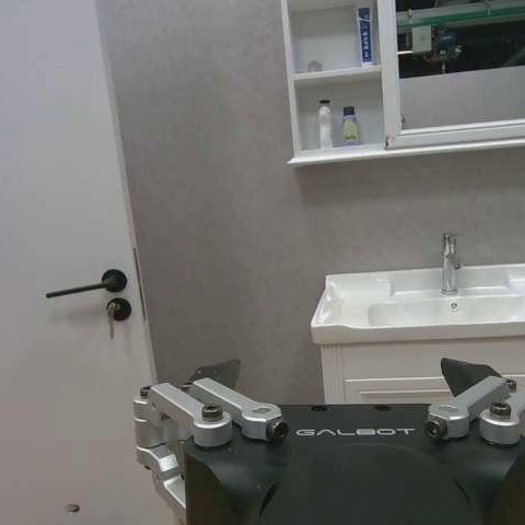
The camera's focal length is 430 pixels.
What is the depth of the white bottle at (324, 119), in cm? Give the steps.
Actual size ≈ 14.5 cm
Edge pixels: (324, 99), (326, 148)
Apparent size = sqrt((326 - 324)^2 + (148 - 99)^2) = 49 px
Distance from the camera = focal length * actual size / apparent size = 430 * 14.5 / 49 = 127.2 cm
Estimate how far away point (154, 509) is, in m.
1.022
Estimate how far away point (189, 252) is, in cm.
148.5
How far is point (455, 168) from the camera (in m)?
1.353
